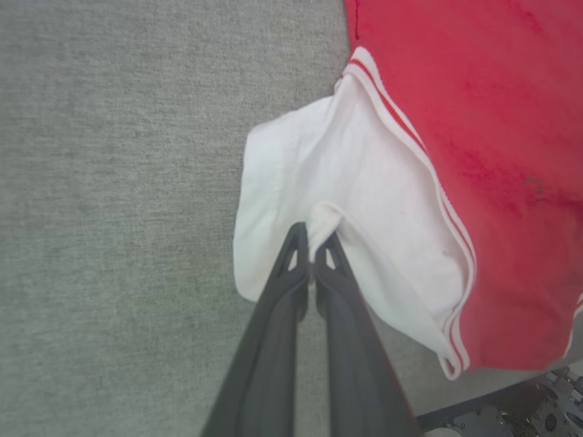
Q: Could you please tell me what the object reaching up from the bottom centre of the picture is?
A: It is a dark gripper with two jaws.
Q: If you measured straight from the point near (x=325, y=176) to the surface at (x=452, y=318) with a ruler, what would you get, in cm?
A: about 8.9 cm
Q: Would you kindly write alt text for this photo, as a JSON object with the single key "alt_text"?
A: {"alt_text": "A dark two-jawed gripper pinching the white part of a red and white piece of fabric on a grey surface."}
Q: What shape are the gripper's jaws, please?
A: Long and narrow, tapering towards the tips
